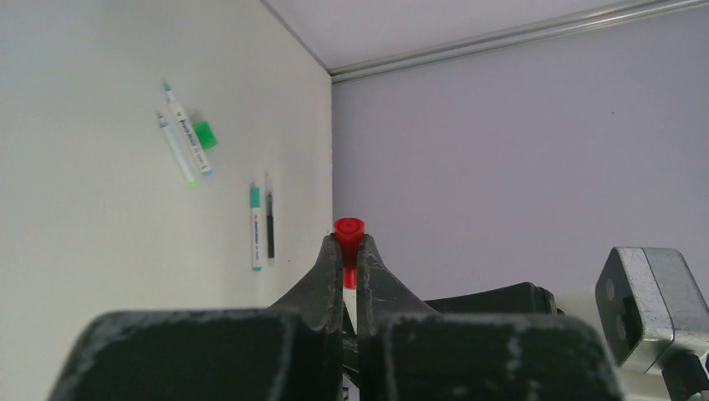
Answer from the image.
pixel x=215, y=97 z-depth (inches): 18.7
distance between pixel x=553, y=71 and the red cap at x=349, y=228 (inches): 29.8
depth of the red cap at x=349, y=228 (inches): 5.3
